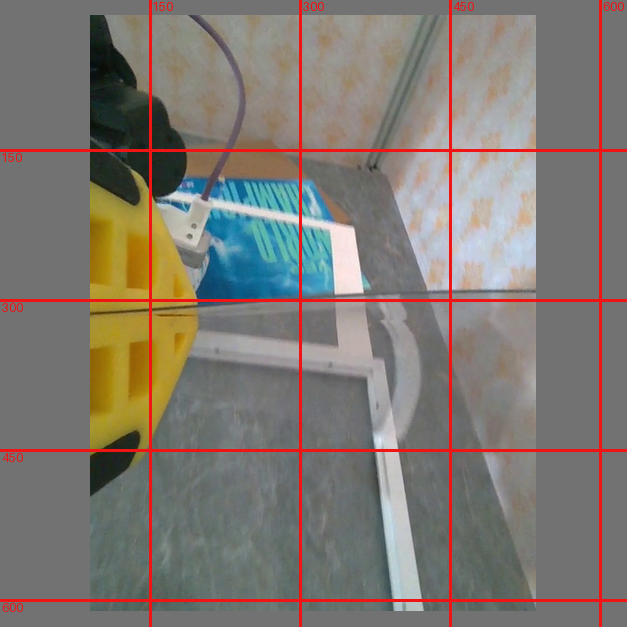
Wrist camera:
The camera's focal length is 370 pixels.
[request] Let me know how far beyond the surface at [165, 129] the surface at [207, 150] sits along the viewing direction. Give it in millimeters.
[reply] 450 millimetres
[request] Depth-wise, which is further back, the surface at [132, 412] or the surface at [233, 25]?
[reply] the surface at [233, 25]
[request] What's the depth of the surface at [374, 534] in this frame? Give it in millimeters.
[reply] 374 millimetres
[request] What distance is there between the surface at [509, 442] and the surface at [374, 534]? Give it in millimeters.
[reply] 195 millimetres
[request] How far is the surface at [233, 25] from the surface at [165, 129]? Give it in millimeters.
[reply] 583 millimetres
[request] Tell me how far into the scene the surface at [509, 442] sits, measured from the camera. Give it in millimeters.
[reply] 430 millimetres
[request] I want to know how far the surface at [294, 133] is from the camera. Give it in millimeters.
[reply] 854 millimetres
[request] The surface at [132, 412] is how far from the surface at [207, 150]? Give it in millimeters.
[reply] 775 millimetres
